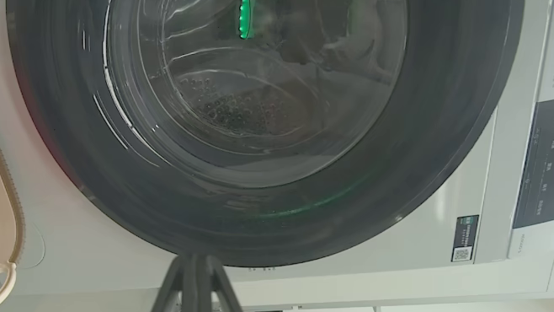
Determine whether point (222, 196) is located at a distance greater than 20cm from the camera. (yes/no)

yes

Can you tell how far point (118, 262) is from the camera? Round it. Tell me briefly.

Measured from the camera, point (118, 262) is 52cm away.

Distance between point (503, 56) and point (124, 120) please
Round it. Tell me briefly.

The segment joining point (503, 56) and point (124, 120) has a length of 36cm.

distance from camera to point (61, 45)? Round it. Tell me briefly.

Along the camera's viewing axis, point (61, 45) is 41cm out.

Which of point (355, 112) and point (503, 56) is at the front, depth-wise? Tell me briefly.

Between point (355, 112) and point (503, 56), the one closer to the camera is point (503, 56).

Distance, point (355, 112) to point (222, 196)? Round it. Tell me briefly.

Point (222, 196) lies at a distance from point (355, 112) of about 17cm.

